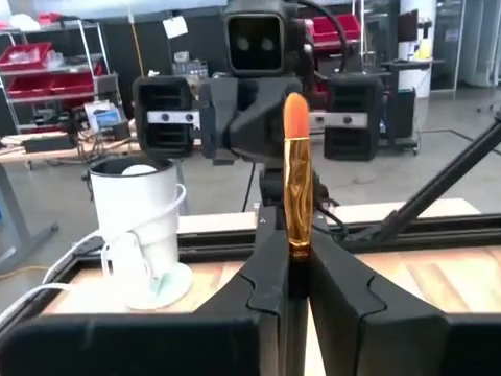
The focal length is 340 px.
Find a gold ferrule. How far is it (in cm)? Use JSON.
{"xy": [297, 179], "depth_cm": 9.9}
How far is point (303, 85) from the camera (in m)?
0.265
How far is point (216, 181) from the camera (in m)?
3.390
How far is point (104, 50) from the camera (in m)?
4.278
